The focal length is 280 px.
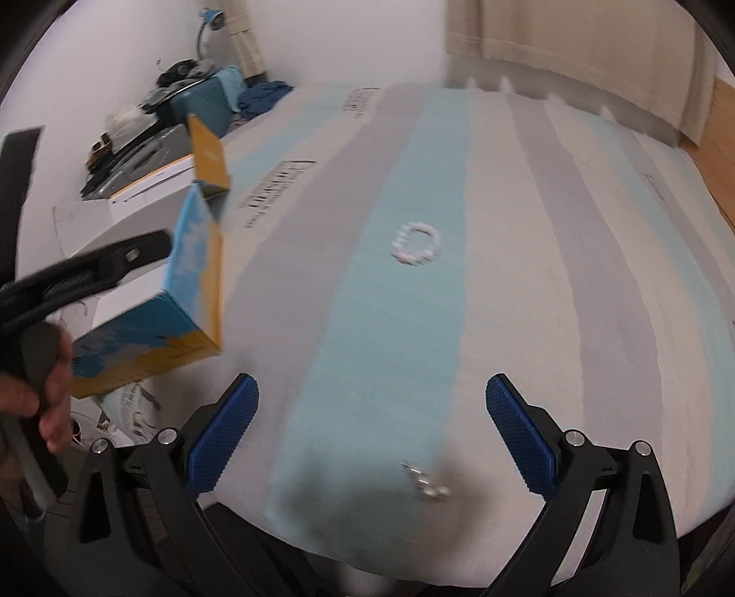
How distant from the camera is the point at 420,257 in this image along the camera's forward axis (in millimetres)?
355

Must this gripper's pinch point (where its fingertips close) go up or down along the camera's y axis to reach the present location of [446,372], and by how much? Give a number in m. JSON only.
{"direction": "down", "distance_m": 0.036}

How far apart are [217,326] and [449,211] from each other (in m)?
0.375

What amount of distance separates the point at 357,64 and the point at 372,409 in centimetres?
127.4

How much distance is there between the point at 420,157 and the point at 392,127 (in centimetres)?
21.9

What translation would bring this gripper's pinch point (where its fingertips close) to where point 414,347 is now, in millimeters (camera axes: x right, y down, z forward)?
(40, 13, 159)

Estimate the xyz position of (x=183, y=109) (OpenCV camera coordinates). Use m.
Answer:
(-0.724, -0.717, 0.701)

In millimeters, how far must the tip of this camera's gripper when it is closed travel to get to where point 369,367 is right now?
155

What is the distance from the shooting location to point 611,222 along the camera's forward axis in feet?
1.279

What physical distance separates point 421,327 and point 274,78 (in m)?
1.392

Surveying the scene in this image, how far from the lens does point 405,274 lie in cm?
34.6

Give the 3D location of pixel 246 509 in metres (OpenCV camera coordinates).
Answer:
(-0.126, 0.206, 0.199)

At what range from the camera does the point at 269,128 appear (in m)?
0.791

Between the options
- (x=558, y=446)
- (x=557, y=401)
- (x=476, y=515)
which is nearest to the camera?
(x=558, y=446)

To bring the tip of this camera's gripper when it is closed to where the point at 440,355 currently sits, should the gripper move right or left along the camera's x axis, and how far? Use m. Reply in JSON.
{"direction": "right", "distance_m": 0.065}

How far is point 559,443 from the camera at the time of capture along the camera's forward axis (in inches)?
2.42

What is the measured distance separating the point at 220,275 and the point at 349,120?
2.166 feet

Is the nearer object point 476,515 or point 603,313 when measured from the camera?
point 476,515

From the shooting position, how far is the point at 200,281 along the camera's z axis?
0.955 feet

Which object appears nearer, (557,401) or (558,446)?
(558,446)

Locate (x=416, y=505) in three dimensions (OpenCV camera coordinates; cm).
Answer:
(3.6, 17.9, 19.6)

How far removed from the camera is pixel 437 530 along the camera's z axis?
180mm

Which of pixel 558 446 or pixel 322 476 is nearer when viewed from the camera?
pixel 558 446

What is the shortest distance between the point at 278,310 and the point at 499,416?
29.0 cm

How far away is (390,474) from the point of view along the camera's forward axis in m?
0.216

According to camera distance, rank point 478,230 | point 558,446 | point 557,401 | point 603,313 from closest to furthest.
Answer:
point 558,446
point 557,401
point 603,313
point 478,230

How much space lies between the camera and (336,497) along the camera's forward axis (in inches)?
8.15
